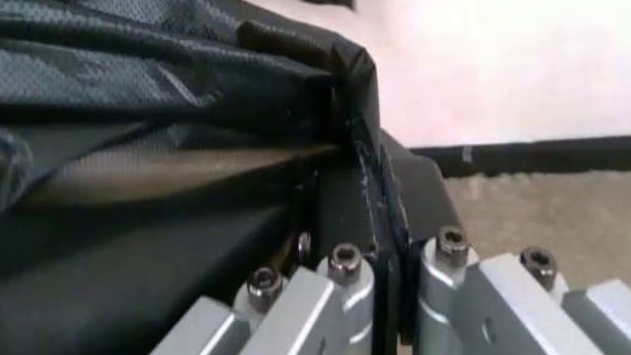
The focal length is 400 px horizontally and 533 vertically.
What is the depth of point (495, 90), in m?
0.469
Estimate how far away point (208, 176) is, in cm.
11.0
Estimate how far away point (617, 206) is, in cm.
50.5
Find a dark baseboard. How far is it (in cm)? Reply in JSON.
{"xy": [591, 154], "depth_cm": 51.2}
